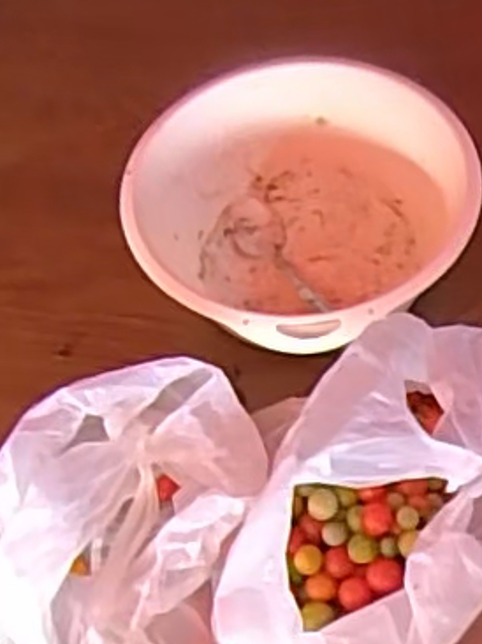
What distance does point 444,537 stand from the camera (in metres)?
0.527

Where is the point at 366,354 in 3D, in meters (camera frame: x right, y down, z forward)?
(0.066, 0.017, 0.534)

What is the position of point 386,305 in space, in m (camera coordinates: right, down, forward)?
(0.093, -0.011, 0.653)

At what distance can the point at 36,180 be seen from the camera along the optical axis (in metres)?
0.877

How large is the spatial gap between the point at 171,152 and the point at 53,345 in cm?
16.9

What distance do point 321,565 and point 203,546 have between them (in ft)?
0.240

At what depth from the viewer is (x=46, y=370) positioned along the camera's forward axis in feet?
2.566

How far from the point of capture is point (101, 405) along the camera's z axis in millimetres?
613

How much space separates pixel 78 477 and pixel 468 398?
8.78 inches

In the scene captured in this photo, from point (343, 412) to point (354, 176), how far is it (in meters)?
0.366

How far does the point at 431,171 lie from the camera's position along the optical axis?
0.775 m

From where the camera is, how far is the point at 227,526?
60.5 centimetres

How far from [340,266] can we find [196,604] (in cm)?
28.3

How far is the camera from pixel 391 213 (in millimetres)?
814

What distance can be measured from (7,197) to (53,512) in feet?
1.239

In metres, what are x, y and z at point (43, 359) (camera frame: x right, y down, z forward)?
(-0.145, 0.028, 0.786)

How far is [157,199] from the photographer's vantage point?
763mm

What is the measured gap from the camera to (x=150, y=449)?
2.208 feet
